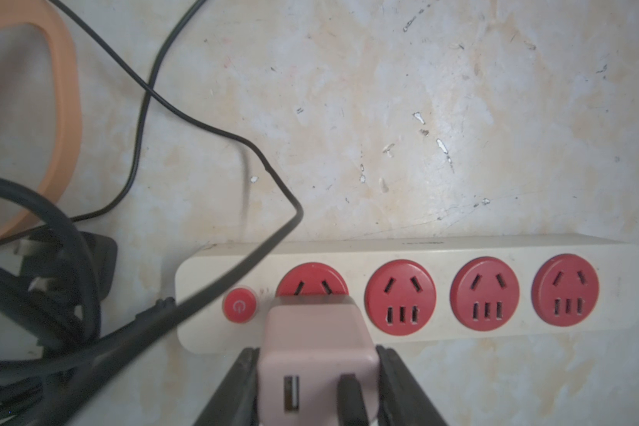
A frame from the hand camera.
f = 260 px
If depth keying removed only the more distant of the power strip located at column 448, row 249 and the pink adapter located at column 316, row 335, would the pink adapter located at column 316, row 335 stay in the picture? yes
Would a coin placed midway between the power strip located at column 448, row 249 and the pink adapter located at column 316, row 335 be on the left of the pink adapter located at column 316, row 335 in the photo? no
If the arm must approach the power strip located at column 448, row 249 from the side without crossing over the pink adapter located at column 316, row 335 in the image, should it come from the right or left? right
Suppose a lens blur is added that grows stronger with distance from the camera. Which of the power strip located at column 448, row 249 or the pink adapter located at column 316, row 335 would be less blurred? the pink adapter
